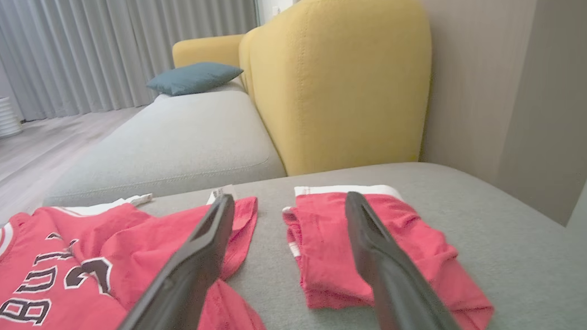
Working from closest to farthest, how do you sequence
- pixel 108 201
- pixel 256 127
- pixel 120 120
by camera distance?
pixel 108 201, pixel 256 127, pixel 120 120

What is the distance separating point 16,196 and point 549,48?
207.6 centimetres

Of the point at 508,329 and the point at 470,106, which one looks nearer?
the point at 508,329

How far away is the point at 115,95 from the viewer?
3381mm

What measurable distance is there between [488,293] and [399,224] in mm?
93

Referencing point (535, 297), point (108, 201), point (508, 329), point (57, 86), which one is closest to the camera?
point (508, 329)

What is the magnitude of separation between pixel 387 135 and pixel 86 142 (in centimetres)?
242.2

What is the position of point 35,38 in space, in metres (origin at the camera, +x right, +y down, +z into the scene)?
(-2.915, -1.436, 2.985)

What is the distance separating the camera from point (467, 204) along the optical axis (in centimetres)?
36.7

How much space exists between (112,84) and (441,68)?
3.809 meters

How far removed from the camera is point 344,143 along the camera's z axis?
0.590 m

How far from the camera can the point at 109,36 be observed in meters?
3.144

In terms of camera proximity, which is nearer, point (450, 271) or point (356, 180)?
point (450, 271)

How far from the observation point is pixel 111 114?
313.2 cm

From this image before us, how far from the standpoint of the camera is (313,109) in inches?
22.02

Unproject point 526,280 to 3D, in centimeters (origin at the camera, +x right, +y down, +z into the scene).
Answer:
(21.3, 10.6, 24.4)

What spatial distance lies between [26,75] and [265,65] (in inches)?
151.29

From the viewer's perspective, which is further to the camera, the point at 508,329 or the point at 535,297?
the point at 535,297

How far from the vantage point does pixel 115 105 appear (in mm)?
3421

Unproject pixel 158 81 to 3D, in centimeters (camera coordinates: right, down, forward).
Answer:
(-83.4, -51.4, 169.9)

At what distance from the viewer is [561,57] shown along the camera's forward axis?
1.367 feet

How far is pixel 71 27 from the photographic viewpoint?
3037 mm

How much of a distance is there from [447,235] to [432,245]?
7.0cm
